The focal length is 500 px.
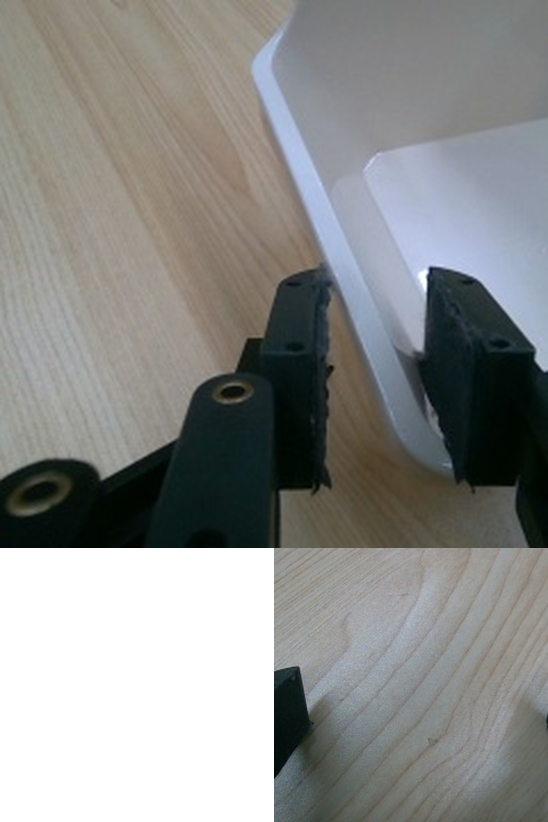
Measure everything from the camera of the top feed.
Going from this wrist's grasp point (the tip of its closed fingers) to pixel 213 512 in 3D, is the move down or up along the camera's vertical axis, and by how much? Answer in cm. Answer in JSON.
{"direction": "down", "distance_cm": 1.7}

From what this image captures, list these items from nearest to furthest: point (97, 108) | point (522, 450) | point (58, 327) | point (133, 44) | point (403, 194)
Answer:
1. point (522, 450)
2. point (58, 327)
3. point (403, 194)
4. point (97, 108)
5. point (133, 44)

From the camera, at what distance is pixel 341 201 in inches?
7.38

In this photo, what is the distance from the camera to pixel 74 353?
158mm

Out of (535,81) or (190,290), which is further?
(535,81)

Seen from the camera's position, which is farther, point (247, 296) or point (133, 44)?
point (133, 44)

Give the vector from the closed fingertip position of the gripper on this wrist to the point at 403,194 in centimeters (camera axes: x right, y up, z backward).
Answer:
(2.8, 3.7, -7.9)

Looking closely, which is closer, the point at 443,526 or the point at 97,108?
the point at 443,526

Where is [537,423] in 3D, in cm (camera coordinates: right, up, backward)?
(3.5, -2.0, -6.3)

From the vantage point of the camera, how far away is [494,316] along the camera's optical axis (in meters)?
0.077

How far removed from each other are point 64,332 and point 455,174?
15.2 cm

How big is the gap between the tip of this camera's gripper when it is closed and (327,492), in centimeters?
5.8

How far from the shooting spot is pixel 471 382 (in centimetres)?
7.1

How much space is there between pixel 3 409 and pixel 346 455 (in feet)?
0.319

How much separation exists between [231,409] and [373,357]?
0.031 m

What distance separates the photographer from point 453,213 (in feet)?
0.603

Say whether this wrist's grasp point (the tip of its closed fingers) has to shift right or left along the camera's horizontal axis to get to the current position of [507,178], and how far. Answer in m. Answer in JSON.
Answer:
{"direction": "right", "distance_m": 0.072}

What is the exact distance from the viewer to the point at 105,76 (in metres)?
0.230

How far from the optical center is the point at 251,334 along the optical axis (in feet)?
0.522

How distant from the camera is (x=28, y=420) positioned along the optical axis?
14.7 centimetres

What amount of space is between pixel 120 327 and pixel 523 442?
0.412ft

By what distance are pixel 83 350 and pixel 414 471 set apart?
104mm

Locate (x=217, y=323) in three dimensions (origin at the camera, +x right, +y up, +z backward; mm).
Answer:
(-17, -16, -162)

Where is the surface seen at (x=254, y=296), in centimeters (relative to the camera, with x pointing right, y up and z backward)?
(-0.6, -0.7, -16.7)

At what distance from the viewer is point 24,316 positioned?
0.542 ft

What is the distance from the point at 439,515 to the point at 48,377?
0.386 ft

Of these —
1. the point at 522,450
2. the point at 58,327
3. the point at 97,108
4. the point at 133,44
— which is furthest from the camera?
the point at 133,44
